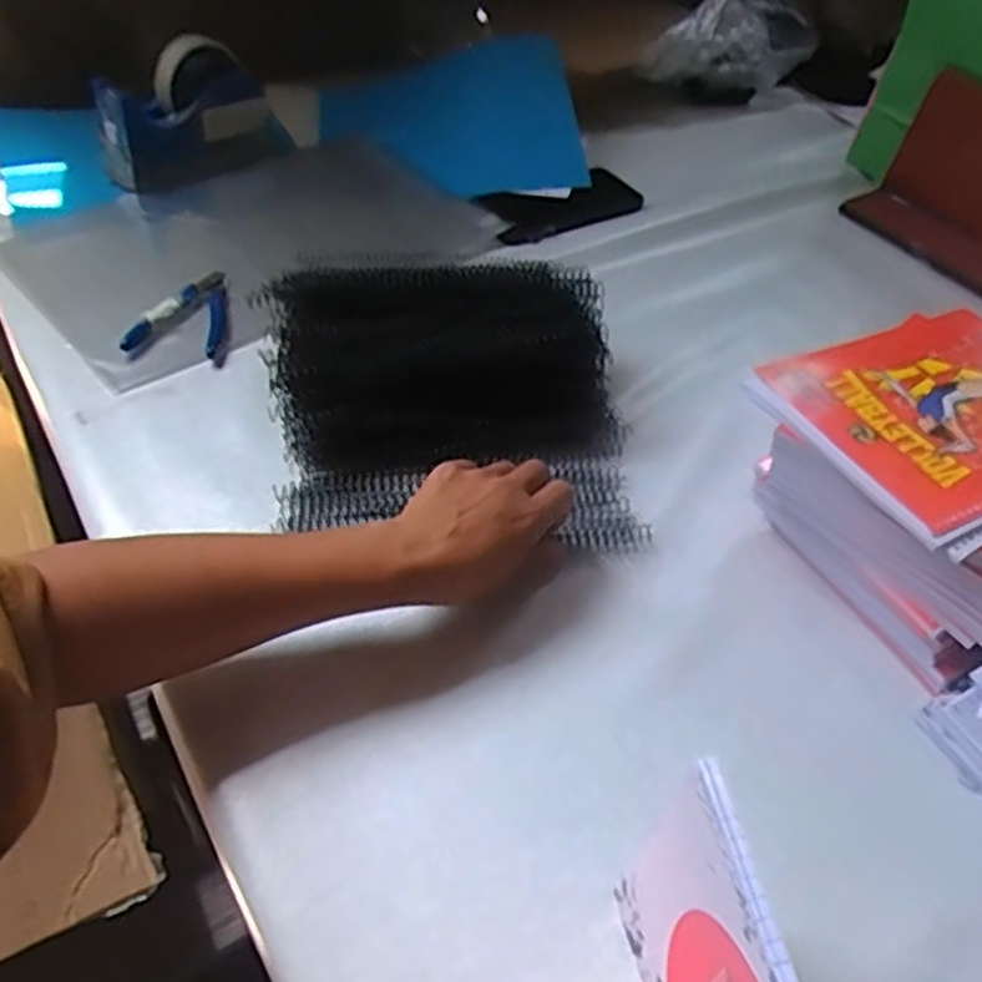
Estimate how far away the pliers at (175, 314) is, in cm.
66.0
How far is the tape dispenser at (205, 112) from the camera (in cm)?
78.3
